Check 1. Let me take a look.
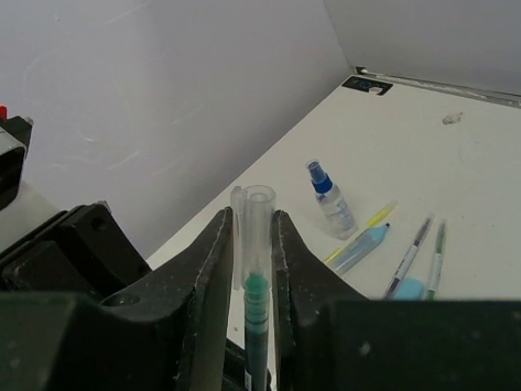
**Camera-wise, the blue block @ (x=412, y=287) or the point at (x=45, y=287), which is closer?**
the point at (x=45, y=287)

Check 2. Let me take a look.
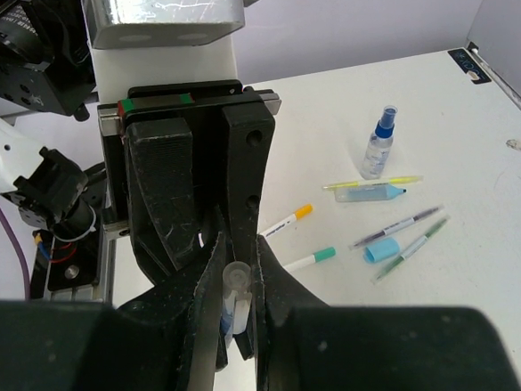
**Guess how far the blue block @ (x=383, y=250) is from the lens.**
46.0 centimeters

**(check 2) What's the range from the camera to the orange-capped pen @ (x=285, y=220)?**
50.5 centimeters

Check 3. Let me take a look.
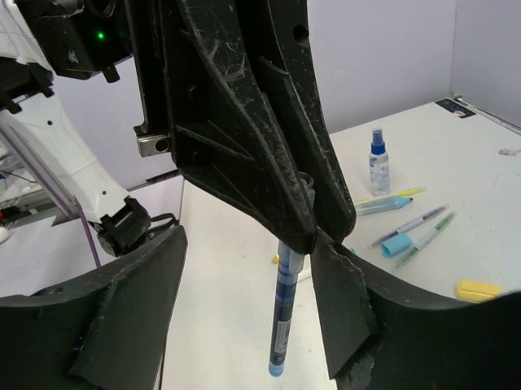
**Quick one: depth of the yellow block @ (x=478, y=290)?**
38.3 centimeters

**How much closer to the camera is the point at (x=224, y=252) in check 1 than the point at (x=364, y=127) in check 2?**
48.7 centimeters

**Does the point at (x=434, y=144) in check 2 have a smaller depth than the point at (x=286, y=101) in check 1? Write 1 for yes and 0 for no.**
1

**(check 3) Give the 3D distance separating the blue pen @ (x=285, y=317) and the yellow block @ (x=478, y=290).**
33.7 centimeters

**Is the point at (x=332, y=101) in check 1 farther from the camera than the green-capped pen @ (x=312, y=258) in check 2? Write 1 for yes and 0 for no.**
1

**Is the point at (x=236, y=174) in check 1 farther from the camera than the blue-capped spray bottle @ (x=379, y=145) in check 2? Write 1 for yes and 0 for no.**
1

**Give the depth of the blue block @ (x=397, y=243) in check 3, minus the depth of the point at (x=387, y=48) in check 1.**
-29.8 centimeters

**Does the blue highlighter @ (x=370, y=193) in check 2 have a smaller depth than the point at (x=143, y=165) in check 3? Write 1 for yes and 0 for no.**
1

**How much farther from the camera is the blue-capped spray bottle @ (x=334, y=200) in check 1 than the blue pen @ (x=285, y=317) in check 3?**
36.9 centimeters

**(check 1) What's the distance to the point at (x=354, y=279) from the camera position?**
53.3 centimeters

